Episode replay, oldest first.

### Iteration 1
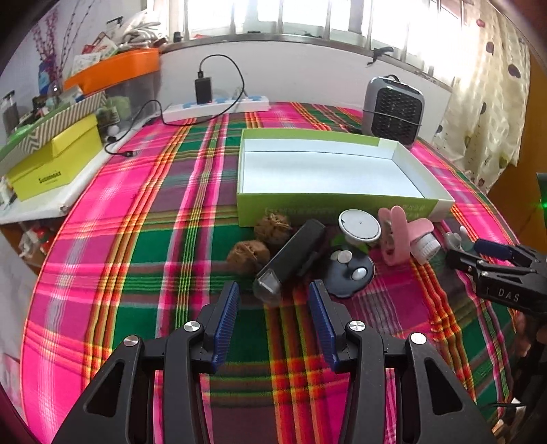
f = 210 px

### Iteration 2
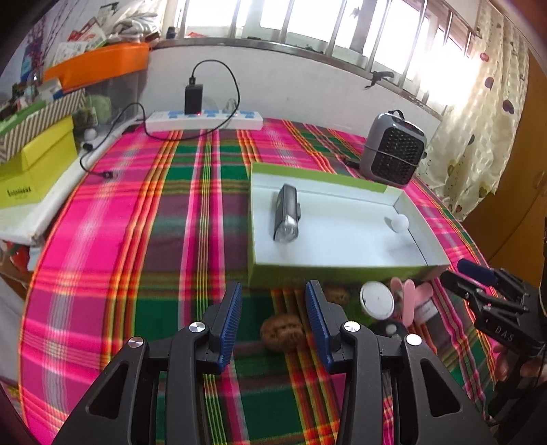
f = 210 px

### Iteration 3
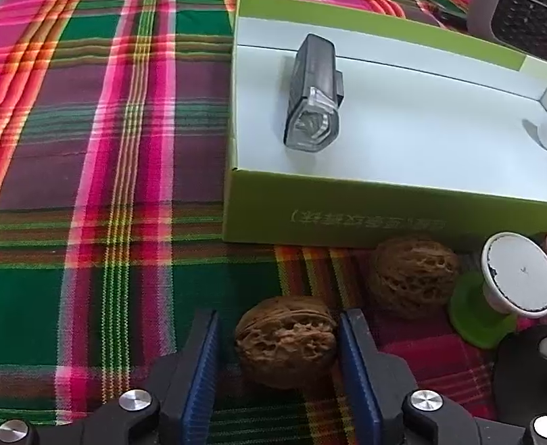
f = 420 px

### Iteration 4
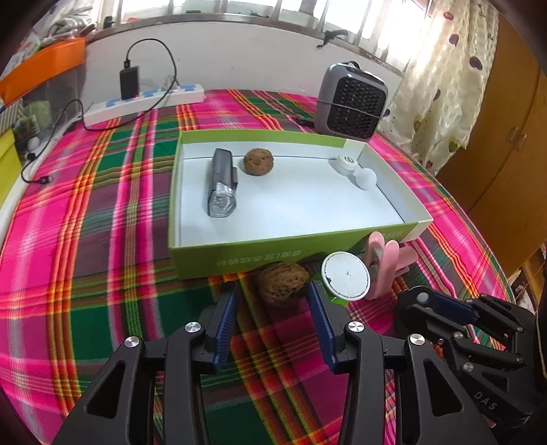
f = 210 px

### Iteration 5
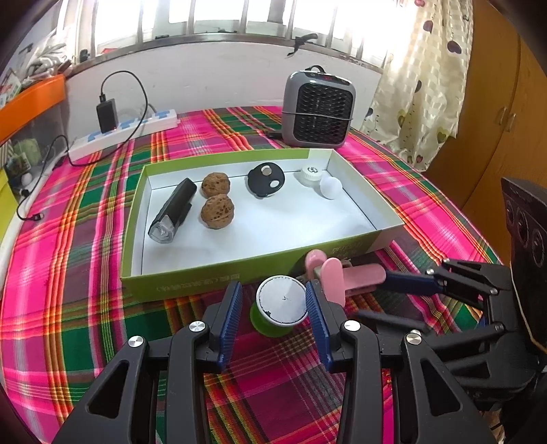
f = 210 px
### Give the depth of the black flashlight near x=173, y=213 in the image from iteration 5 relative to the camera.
16.3 centimeters or so.

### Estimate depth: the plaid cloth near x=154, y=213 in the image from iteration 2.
20.3 centimeters or so.

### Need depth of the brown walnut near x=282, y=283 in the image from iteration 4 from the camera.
Estimated at 11.5 centimeters.

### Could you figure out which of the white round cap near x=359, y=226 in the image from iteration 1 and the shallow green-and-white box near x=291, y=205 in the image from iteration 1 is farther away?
The shallow green-and-white box, I'd say.

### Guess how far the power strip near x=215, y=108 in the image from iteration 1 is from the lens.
Estimated at 40.5 centimeters.

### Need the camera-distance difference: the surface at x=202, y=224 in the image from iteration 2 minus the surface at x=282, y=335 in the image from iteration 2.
Roughly 8.0 centimeters farther from the camera.

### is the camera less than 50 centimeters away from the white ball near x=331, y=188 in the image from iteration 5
yes

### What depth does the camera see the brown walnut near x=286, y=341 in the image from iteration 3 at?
It's 10.8 centimeters away.

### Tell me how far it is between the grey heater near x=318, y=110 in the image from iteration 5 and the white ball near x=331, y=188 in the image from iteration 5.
My estimate is 14.5 centimeters.

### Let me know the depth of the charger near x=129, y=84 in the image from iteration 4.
Depth: 24.9 centimeters.

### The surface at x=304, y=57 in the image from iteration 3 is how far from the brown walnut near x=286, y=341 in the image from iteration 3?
Best guess: 13.3 centimeters.

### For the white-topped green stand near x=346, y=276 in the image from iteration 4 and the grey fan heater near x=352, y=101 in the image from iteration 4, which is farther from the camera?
My answer is the grey fan heater.

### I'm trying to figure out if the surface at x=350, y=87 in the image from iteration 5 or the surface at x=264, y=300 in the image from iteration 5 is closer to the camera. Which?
Should be the surface at x=264, y=300 in the image from iteration 5.

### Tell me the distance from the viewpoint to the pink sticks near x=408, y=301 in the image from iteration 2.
Depth: 15.1 centimeters.

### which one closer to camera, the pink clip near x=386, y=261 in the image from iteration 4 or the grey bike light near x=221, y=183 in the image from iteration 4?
The pink clip.

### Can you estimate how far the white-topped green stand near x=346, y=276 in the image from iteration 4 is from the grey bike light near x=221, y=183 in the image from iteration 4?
Just about 10.8 centimeters.

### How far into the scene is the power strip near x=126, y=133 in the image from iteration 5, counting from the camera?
30.6 centimeters.

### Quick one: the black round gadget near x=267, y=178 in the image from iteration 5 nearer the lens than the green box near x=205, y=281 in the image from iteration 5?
no

